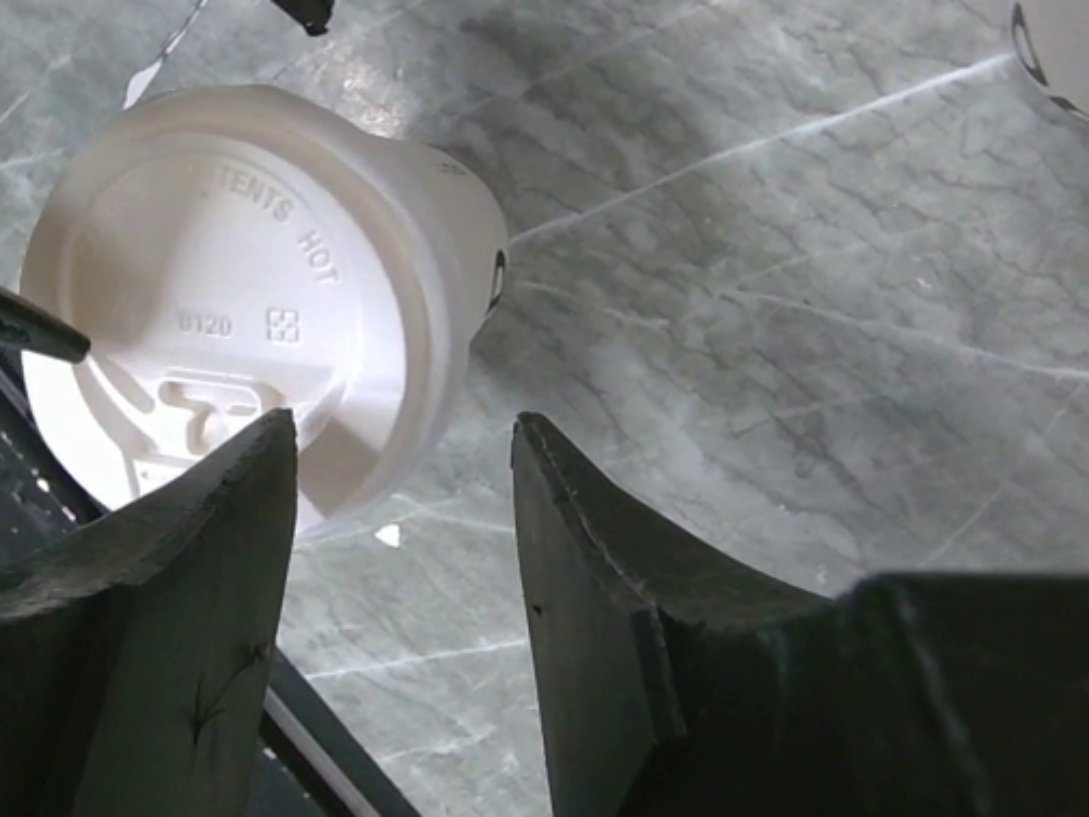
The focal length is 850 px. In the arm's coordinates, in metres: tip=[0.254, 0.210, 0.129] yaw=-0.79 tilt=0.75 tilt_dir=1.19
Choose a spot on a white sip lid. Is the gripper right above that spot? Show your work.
White sip lid: pixel (255, 255)
Going straight down, the gripper lands at: (401, 429)
Gap right in the picture: about -0.025 m
Gap up in the picture: about 0.030 m
Picture right, in the arm's axes = (cos(yaw), sin(yaw)) = (cos(-0.79), sin(-0.79)) = (0.704, -0.710)
Picture up, in the arm's axes = (-sin(yaw), cos(yaw)) = (0.710, 0.704)
Move = gap right * picture right + gap up * picture up = -0.025 * (0.704, -0.710) + 0.030 * (0.710, 0.704) = (0.004, 0.039) m
Goal = tip + move = (0.254, 0.210) + (0.004, 0.039) = (0.258, 0.249) m
Length of the move = sqrt(0.004^2 + 0.039^2) = 0.039 m
Lined up (within 0.02 m)? 0.039 >= 0.02, so no
